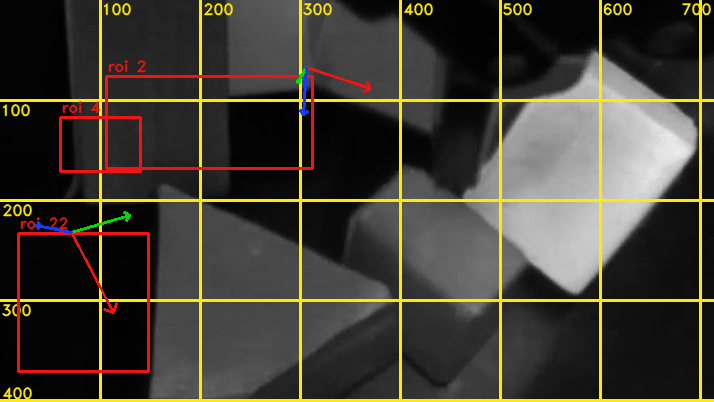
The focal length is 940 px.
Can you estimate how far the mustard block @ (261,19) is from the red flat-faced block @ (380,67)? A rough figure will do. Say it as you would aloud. three centimetres
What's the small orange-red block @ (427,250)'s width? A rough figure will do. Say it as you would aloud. three centimetres
